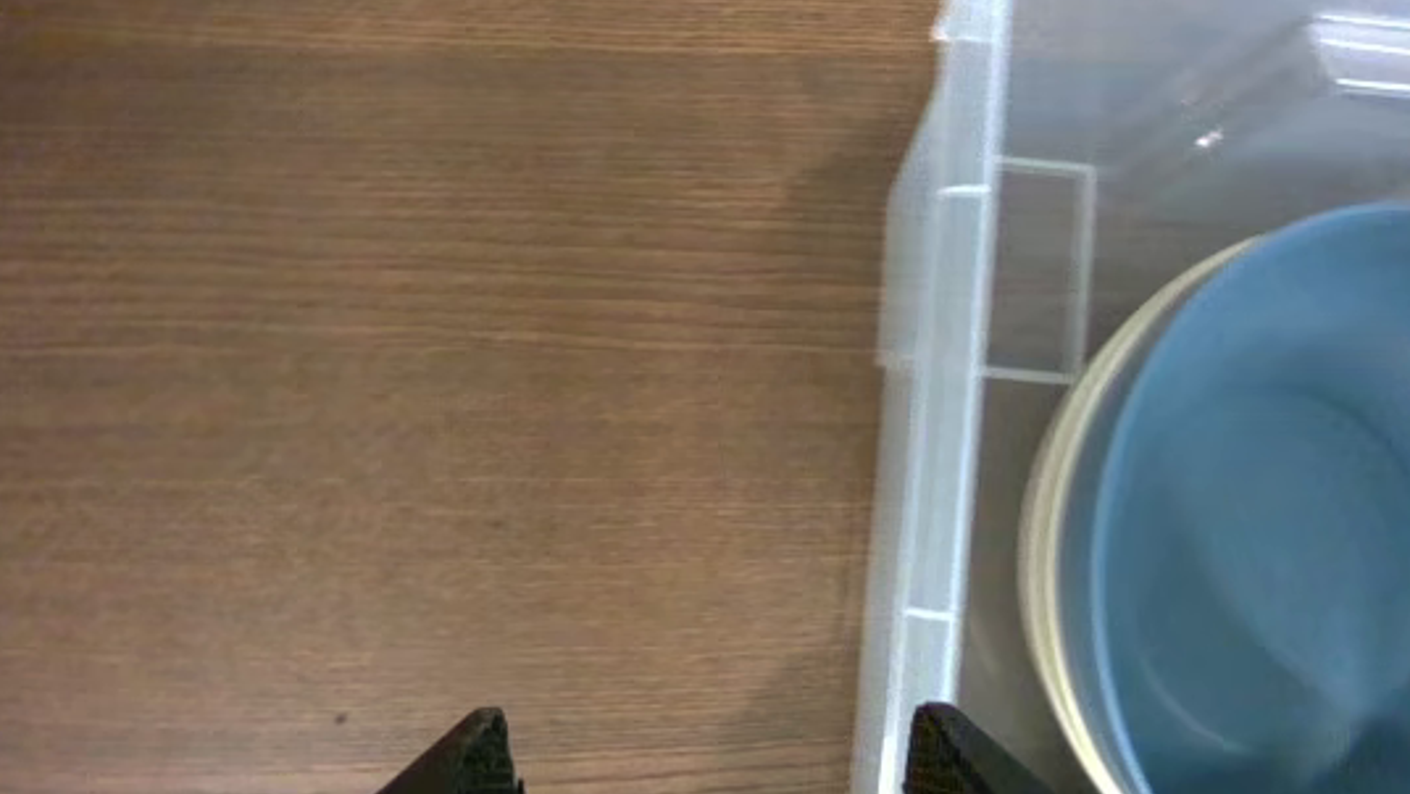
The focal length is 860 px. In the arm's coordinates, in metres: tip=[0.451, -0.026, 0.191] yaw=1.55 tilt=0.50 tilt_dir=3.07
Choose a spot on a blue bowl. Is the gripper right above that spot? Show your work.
Blue bowl: at (1329, 500)
Going straight down, the gripper lands at: (701, 571)
Gap right in the image ≈ 0.204 m
Gap up in the image ≈ 0.026 m
Image right, in the arm's axes = (cos(yaw), sin(yaw)) = (cos(1.55), sin(1.55)) = (0.021, 1.000)
Image up, in the arm's axes = (-sin(yaw), cos(yaw)) = (-1.000, 0.021)
Move = gap right · image right + gap up · image up = 0.204 · (0.021, 1.000) + 0.026 · (-1.000, 0.021) = (-0.022, 0.205) m
Goal = tip + move = (0.451, -0.026) + (-0.022, 0.205) = (0.429, 0.179) m
Length of the move = √((-0.022)² + 0.205²) = 0.206 m
Lined up (within 0.02 m)? 0.206 ≥ 0.02, so no
